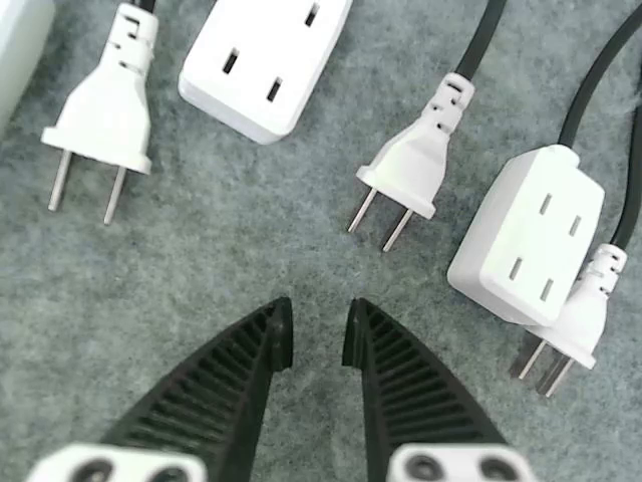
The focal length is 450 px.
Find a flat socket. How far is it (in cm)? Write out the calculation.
Pixel: (267, 65)
Edges: (206, 22), (318, 78)
Size in the image = sqrt((318 - 206)^2 + (78 - 22)^2) = 125 px
True size: about 3.4 cm
Depth = focal length * true size / size in the image = 450 * 3.4 / 125 = 12.2 cm
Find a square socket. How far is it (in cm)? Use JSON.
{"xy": [527, 236], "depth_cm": 14.0}
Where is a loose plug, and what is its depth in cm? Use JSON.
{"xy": [406, 171], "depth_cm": 13.6}
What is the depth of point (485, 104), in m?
0.16
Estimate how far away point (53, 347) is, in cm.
12.5
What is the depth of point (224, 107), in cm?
12.8
